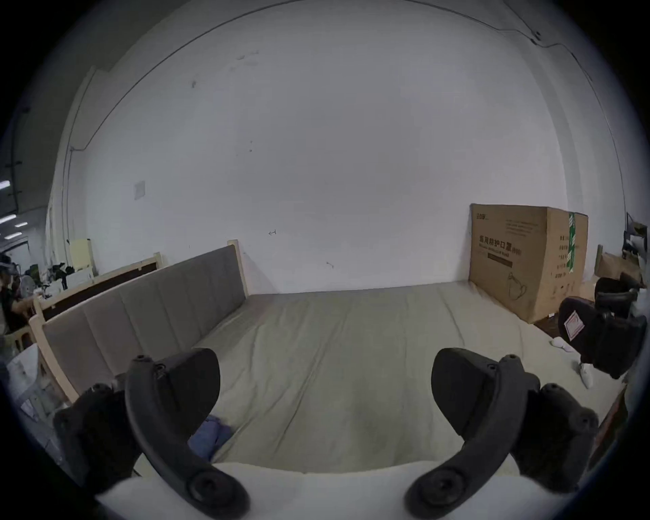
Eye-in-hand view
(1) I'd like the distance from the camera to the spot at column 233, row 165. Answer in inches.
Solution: The depth is 41.1 inches.
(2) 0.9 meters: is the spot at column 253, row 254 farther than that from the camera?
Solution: Yes
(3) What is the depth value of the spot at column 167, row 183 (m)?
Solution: 1.127 meters from the camera.
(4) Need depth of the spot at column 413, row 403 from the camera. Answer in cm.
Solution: The depth is 36.1 centimeters.
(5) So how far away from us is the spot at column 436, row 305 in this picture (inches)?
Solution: It's 31.9 inches away.
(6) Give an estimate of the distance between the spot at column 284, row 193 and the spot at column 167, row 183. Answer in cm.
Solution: Roughly 107.0 centimeters in a straight line.
